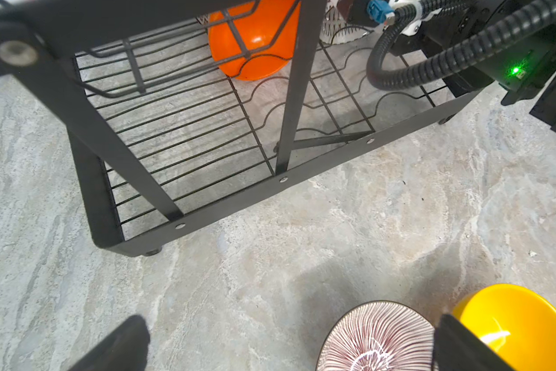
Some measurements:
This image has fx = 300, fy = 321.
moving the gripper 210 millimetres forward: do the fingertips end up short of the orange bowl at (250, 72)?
Yes
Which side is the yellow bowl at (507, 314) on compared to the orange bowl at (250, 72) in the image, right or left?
right
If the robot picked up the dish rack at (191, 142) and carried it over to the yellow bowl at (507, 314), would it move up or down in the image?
down
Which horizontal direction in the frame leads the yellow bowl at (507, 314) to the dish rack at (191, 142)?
left
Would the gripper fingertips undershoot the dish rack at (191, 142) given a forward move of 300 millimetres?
No
